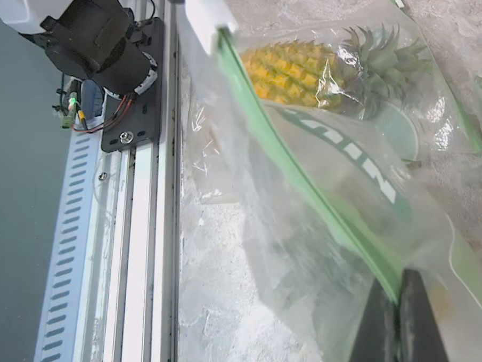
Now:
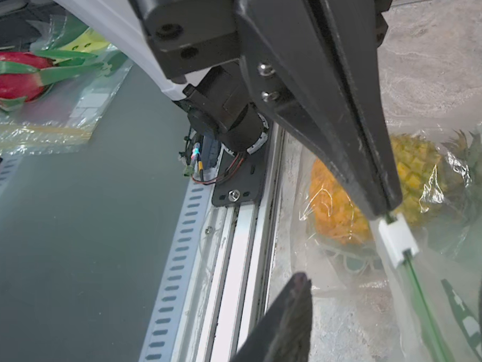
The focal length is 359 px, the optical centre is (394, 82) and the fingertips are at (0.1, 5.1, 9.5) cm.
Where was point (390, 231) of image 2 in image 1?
[201, 5]
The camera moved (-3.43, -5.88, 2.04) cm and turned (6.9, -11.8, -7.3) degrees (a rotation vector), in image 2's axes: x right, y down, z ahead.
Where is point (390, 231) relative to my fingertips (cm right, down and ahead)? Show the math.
Match in image 1: (201, 5)
Lens distortion: small, but non-square pixels can throw off triangulation
Depth by eye ≈ 12.5 cm
Right of the camera ≈ -0.1 cm
Down from the camera ≈ 4.8 cm
From the fingertips = (right, down, depth) - fingertips = (-0.1, 4.8, 12.5) - (0.1, 5.1, 9.5) = (-0.2, -0.3, 3.0) cm
Is that point where the fingertips would close? no
